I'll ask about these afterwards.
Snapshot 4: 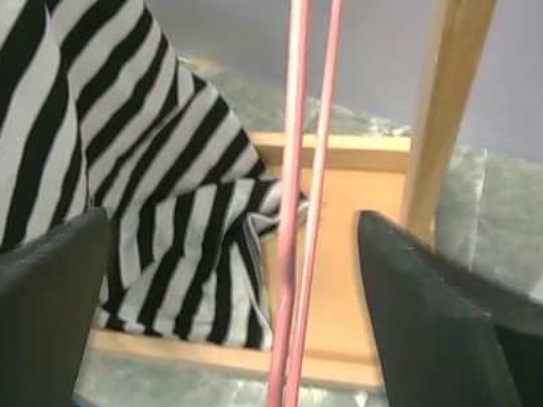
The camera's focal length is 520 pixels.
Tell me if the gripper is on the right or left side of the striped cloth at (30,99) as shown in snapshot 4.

right

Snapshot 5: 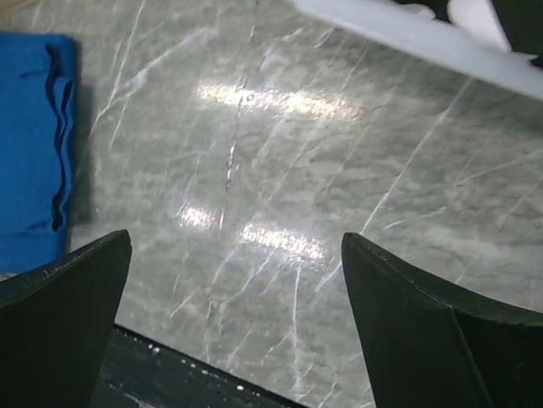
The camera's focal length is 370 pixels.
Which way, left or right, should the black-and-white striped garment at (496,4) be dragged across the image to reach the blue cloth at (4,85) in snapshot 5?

left

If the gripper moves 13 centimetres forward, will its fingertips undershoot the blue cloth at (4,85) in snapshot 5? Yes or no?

yes

